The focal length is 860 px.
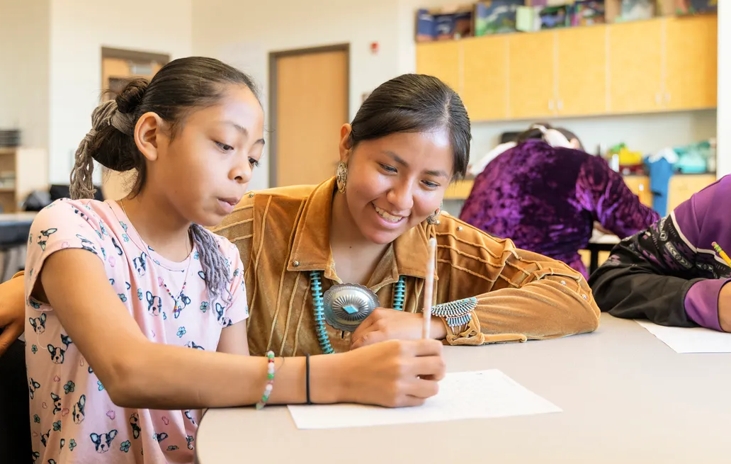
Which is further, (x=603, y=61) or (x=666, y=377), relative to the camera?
(x=603, y=61)

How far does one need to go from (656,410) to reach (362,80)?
6926mm

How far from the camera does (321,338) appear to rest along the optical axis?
4.81ft

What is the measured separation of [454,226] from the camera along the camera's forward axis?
160 centimetres

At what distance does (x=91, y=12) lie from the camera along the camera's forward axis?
314 inches

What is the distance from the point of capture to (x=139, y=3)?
27.8 feet

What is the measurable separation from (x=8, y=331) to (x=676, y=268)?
1264 millimetres

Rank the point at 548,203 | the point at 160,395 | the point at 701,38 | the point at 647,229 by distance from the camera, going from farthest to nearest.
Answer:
1. the point at 701,38
2. the point at 548,203
3. the point at 647,229
4. the point at 160,395

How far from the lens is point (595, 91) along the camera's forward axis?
6.62 meters

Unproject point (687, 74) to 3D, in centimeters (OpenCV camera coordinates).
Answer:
(227, -111, 620)

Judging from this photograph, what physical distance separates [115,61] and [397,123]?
744 centimetres

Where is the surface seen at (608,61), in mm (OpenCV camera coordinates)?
(1806, -1265, 6549)

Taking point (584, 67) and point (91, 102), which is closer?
point (584, 67)

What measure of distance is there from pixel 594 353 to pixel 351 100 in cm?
665

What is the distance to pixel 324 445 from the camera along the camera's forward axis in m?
0.80

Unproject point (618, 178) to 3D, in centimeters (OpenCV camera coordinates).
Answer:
(80, -17, 277)

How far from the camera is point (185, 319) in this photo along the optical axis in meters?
1.18

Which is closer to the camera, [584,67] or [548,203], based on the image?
[548,203]

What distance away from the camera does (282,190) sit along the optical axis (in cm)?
159

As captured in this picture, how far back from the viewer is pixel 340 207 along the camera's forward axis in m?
1.54

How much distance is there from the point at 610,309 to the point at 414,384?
2.91 feet

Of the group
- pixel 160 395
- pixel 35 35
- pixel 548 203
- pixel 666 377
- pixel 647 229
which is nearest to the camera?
pixel 160 395

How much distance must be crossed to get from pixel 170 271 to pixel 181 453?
246mm
